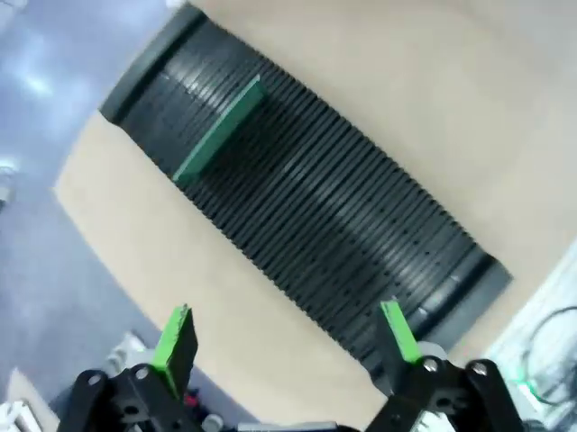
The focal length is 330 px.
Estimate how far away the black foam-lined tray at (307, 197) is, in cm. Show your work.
Physical size ≈ 17.6 cm
Opposite edges: (246, 255), (361, 132)
Size in the image = √((361 − 246)² + (255 − 132)²) = 168 px
Depth = focal length × physical size / size in the image = 330 × 17.6 / 168 = 34.6 cm
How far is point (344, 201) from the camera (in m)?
0.322
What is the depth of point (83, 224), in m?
0.415
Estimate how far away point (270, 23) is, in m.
0.353
